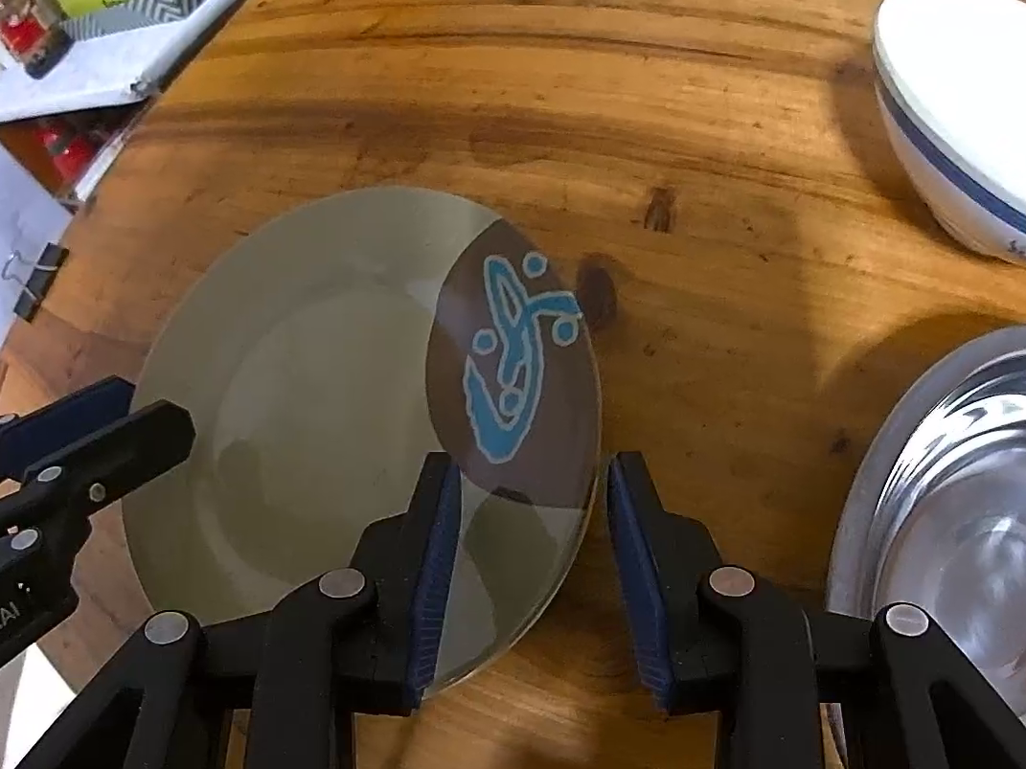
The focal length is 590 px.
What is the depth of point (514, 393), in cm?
13.2
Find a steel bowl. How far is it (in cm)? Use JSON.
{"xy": [978, 503], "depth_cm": 11.9}
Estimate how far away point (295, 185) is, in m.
0.24
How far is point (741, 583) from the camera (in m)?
0.07
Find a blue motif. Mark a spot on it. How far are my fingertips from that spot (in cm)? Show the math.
Where the fingertips would meet: pixel (532, 479), depth ≈ 12.9 cm
Blue motif: pixel (499, 420), depth ≈ 13.1 cm
Forward = object depth - fingertip depth = 13.1 - 12.9 = 0.2 cm
Right of the fingertips ≈ -0.7 cm
Down from the fingertips ≈ -1.3 cm
Straight-line distance = √(forward² + right² + down²) = √(0.2² + (-0.7)² + (-1.3)²) = 1.5 cm
